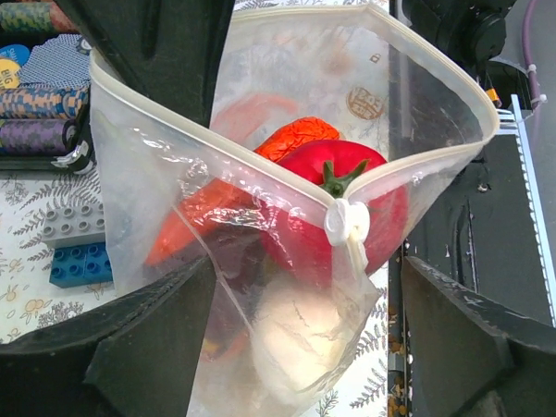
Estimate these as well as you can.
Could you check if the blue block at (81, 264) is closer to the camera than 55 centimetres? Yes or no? yes
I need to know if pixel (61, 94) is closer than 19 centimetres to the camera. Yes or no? no
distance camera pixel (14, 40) 53.9 centimetres
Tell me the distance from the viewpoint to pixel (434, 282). 11.0 centimetres
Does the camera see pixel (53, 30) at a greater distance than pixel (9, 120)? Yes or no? yes
